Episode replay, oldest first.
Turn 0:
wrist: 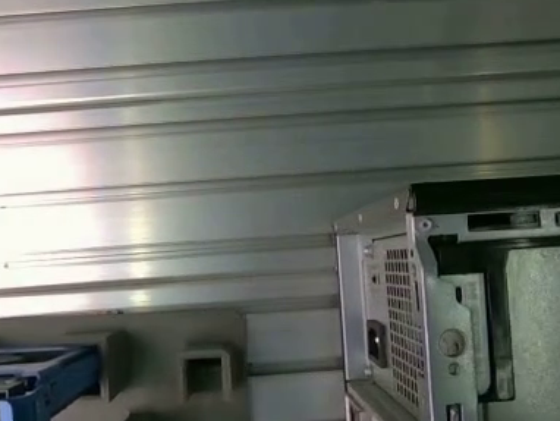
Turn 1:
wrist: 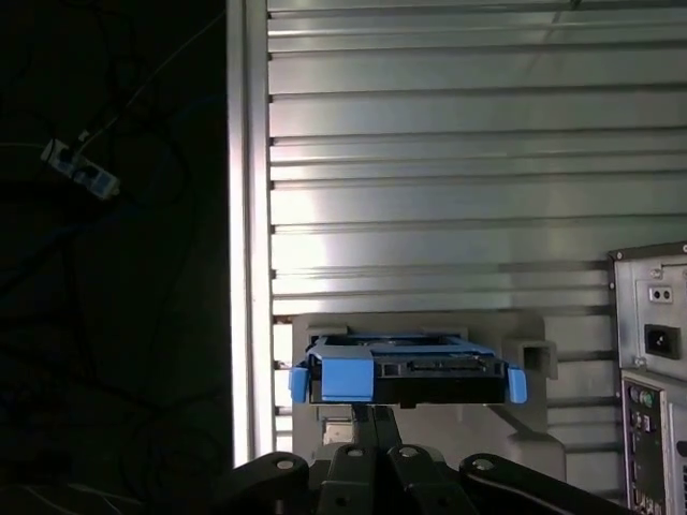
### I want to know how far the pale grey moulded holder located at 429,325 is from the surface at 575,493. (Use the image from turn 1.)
27.1 centimeters

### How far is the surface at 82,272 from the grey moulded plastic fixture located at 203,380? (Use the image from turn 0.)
10.4 centimeters

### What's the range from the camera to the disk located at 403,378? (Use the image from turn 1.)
21.7 centimeters

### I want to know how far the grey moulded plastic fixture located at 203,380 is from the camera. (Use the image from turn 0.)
34.6 centimeters

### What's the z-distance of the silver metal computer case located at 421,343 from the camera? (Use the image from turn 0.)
20.9 centimeters

